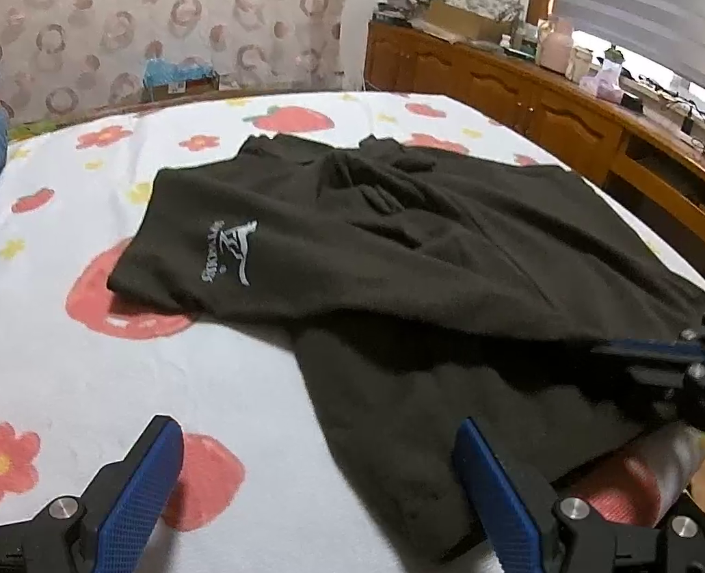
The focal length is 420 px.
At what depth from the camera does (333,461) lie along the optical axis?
0.130 m

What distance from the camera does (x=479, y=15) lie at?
1.479 m

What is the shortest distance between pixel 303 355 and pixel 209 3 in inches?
78.62

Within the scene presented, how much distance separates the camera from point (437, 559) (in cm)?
10.3

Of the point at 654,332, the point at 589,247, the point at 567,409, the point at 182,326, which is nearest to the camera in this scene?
the point at 567,409

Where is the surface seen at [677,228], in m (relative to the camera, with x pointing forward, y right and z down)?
(1.161, 1.152, -0.229)

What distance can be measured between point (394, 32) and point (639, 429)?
2.143 m

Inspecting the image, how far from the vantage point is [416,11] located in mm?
1711

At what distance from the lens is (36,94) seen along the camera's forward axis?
1355 millimetres

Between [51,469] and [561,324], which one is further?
[561,324]

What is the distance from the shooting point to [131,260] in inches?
6.89

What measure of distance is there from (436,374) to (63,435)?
138mm

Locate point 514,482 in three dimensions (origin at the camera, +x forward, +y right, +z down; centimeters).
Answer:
(8.2, 3.7, 4.3)

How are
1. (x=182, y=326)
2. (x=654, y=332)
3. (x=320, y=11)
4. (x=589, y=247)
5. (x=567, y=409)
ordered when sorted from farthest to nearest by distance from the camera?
(x=320, y=11), (x=589, y=247), (x=654, y=332), (x=182, y=326), (x=567, y=409)

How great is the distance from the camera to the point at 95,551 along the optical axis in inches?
2.15

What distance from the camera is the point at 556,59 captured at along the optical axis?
140.4 centimetres

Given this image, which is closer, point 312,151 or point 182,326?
point 182,326

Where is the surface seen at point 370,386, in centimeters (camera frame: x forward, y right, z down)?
(14.8, 0.7, 3.6)

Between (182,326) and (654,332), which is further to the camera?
(654,332)

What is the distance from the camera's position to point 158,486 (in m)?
0.088

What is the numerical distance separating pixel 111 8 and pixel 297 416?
1.997 m

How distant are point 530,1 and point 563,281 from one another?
2013 mm

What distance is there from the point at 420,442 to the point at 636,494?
0.327 ft
